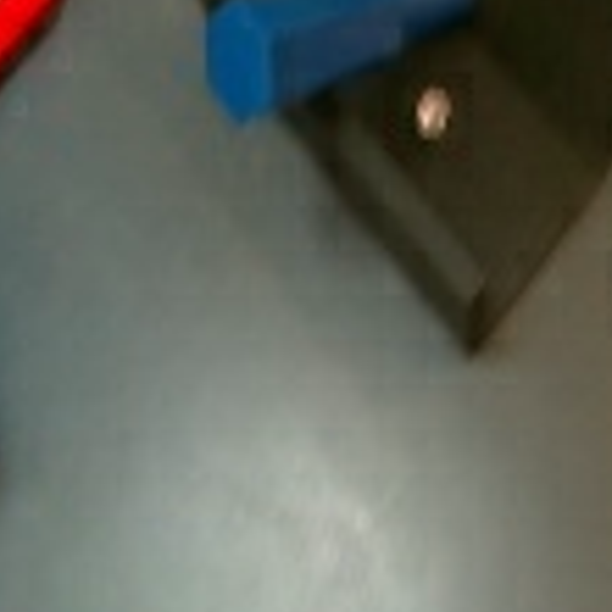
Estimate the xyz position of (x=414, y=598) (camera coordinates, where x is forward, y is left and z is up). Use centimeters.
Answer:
(24.9, -3.1, -6.2)

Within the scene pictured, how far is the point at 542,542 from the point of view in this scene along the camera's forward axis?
246mm

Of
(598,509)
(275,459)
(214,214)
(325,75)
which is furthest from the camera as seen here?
(214,214)

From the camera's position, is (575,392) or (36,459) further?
(36,459)

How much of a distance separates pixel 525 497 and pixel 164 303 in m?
0.120

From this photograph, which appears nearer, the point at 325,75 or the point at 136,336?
the point at 325,75

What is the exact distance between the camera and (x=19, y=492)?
0.907 feet

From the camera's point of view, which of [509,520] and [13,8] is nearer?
[509,520]

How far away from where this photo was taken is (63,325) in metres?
0.286

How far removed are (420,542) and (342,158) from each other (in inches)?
3.38

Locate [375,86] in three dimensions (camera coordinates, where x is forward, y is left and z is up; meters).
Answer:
(0.277, -0.023, 0.053)

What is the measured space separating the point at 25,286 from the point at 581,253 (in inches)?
6.94

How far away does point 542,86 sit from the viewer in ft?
0.861

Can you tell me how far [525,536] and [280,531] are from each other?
0.233ft

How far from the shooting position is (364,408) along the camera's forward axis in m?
0.263

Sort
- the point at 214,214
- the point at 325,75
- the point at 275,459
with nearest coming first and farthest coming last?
the point at 325,75
the point at 275,459
the point at 214,214

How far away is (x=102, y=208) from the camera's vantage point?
29.2cm

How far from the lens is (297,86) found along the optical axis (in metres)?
0.207

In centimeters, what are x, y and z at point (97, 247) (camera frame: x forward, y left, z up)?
(28.9, 6.6, 1.4)

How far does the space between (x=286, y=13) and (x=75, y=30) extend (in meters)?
0.129

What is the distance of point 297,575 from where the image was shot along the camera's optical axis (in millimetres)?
257

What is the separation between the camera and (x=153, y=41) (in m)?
0.302
